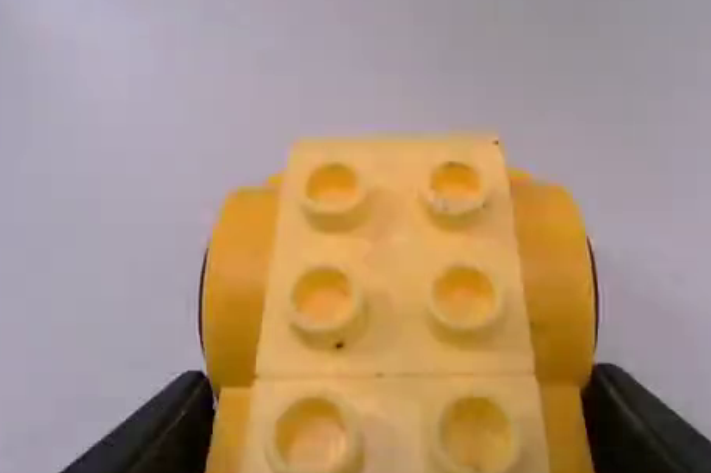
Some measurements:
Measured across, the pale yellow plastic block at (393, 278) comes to 3 centimetres.
